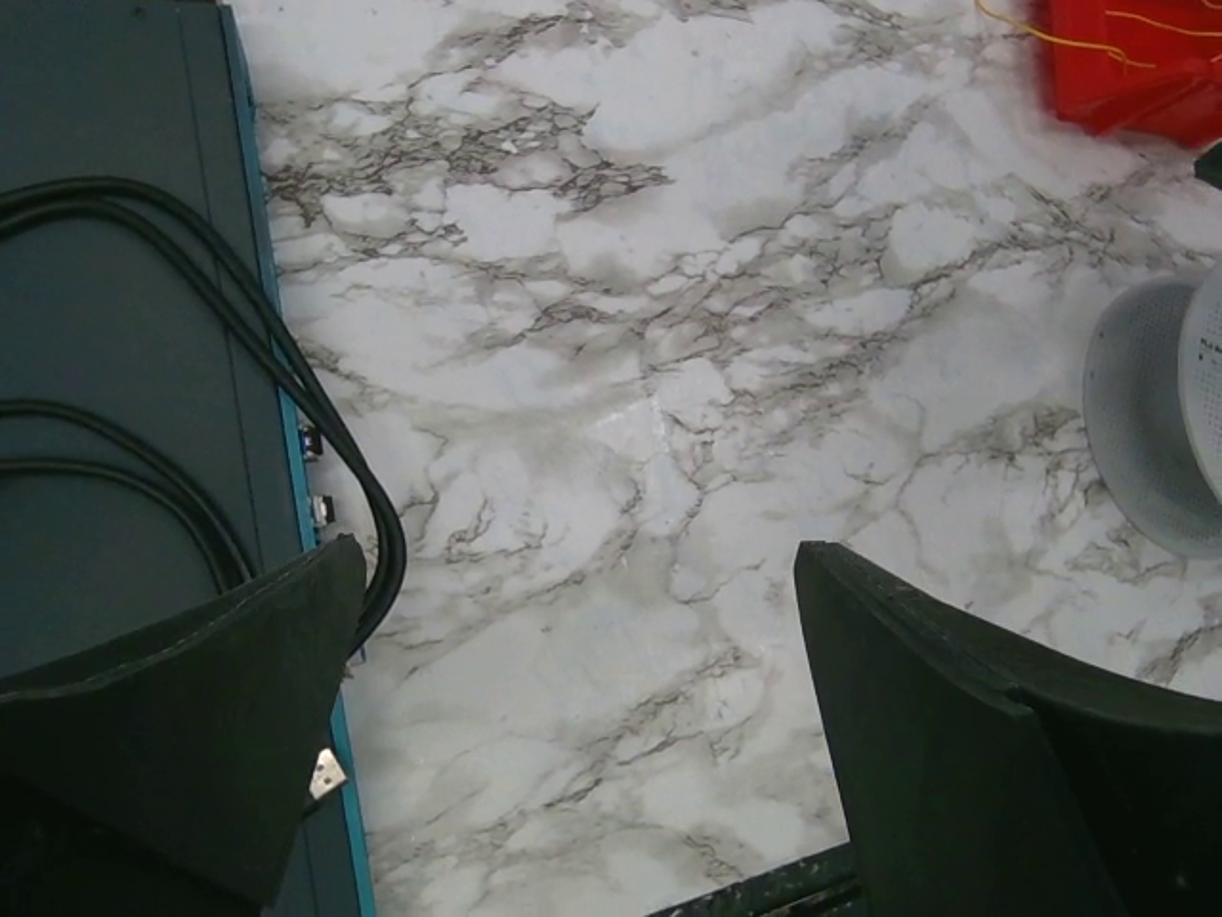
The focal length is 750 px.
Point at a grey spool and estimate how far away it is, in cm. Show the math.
Location: (1135, 415)
Edges: (1152, 281), (1152, 539)
Size in pixels = 539 − 281 = 258 px
Real size ≈ 18.1 cm
Depth = focal length × real size / size in pixels = 750 × 18.1 / 258 = 52.6 cm
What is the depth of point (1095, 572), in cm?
47.8
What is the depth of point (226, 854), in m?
0.094
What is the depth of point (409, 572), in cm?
35.3
